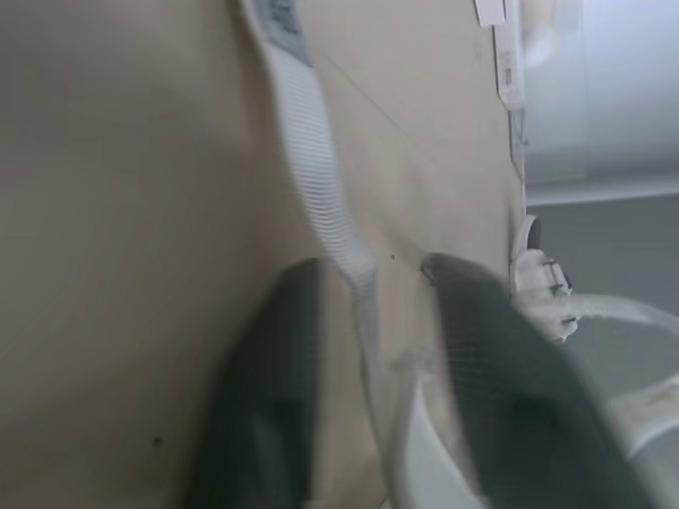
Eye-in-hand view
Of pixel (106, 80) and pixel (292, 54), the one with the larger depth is pixel (292, 54).
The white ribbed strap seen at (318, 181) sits 92 mm from the camera.
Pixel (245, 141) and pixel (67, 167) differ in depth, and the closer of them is pixel (67, 167).
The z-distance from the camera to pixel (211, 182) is 80 mm.
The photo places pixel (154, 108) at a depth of 72 mm.
